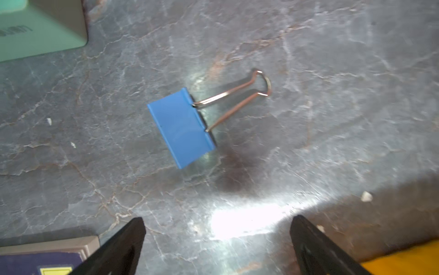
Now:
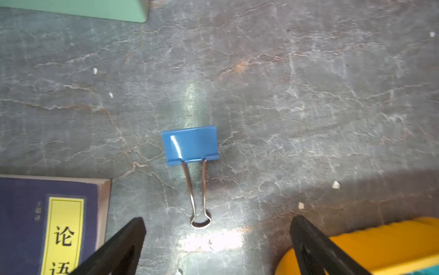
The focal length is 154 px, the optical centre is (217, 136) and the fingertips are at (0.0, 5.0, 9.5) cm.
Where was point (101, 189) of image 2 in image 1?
[86, 254]
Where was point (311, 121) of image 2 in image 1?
[323, 121]
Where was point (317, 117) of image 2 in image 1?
[333, 113]
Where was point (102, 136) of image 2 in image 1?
[77, 192]
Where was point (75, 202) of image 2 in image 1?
[64, 270]
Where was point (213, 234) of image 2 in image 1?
out of view
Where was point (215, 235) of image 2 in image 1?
out of view
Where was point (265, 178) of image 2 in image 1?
[270, 205]
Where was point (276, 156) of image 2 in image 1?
[280, 175]
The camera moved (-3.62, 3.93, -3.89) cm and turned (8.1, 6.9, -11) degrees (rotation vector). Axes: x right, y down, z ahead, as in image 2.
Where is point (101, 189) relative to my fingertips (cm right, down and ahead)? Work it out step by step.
In image 1: (86, 254)
Lens distortion: small
Corrected for the turn = (86, 254) rotated by (-8.1, -6.9, 11) degrees = (-1, 276)
Disparity in x = -1 - 101 = -102 px
Pixels from centre = -1 - 217 = -218 px
Depth = (focal length · move right - pixels from centre · move ahead) / disparity = (154 · (-3.62) - (-218) · (-3.89)) / (-102) = (-557.48 - 848.02) / (-102) = -1405.5 / (-102) = 13.8 cm
Right of the camera ≈ -10.4 cm
Down from the camera ≈ 4.4 cm
From the fingertips = (right, down, depth) - fingertips = (-10.4, 4.4, 13.8) - (0.0, 5.0, 9.5) = (-10.4, -0.6, 4.3) cm
Is that point where the fingertips would close? no
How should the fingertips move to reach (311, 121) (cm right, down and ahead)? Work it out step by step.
In image 1: (323, 121)
Lens distortion: small
Corrected for the turn = (323, 121) rotated by (-8.1, -6.9, 11) degrees = (297, 160)
Disparity in y = 160 - 121 = 39 px
Pixels from centre = 160 - 136 = 24 px
Depth = (focal length · move down - pixels from centre · move ahead) / disparity = (154 · 3.93 - 24 · (-3.89)) / 39 = (605.22 - (-93.36)) / 39 = 698.58 / 39 = 17.9 cm
Right of the camera ≈ 10.8 cm
Down from the camera ≈ -1.6 cm
From the fingertips = (right, down, depth) - fingertips = (10.8, -1.6, 17.9) - (0.0, 5.0, 9.5) = (10.8, -6.6, 8.4) cm
Is that point where the fingertips would close? no
